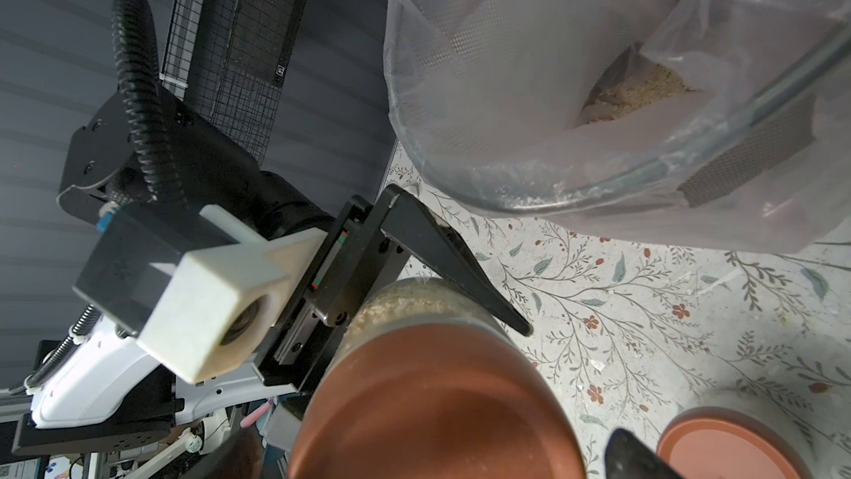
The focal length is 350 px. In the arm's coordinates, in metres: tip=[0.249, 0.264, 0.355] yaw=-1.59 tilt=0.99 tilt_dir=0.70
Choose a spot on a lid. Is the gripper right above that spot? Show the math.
Lid: at (433, 450)
Going straight down, the gripper lands at: (438, 449)
Offset right in the picture ≈ 0.007 m
Offset up in the picture ≈ 0.003 m
Picture right, in the arm's axes = (cos(yaw), sin(yaw)) = (cos(-1.59), sin(-1.59)) = (-0.019, -1.000)
Picture up, in the arm's axes = (-sin(yaw), cos(yaw)) = (1.000, -0.019)
Move = offset right × picture right + offset up × picture up = 0.007 × (-0.019, -1.000) + 0.003 × (1.000, -0.019) = (0.003, -0.007) m
New position = tip + move = (0.249, 0.264) + (0.003, -0.007) = (0.252, 0.257) m
Length of the move = √(0.003² + (-0.007)²) = 0.008 m
Lined up (within 0.02 m)? 0.008 < 0.02, so yes
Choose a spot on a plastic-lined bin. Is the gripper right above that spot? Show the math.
Plastic-lined bin: at (518, 108)
Going straight down, the gripper lands at: (438, 449)
Offset right in the picture ≈ -0.076 m, ignoring height (the point only appears right of the landing spot because of the viewpoint)
Offset up in the picture ≈ 0.217 m
Picture right, in the arm's axes = (cos(yaw), sin(yaw)) = (cos(-1.59), sin(-1.59)) = (-0.019, -1.000)
Picture up, in the arm's axes = (-sin(yaw), cos(yaw)) = (1.000, -0.019)
Move = offset right × picture right + offset up × picture up = -0.076 × (-0.019, -1.000) + 0.217 × (1.000, -0.019) = (0.218, 0.072) m
New position = tip + move = (0.249, 0.264) + (0.218, 0.072) = (0.467, 0.336) m
Length of the move = √(0.218² + 0.072²) = 0.230 m
Lined up (within 0.02 m)? 0.230 ≥ 0.02, so no
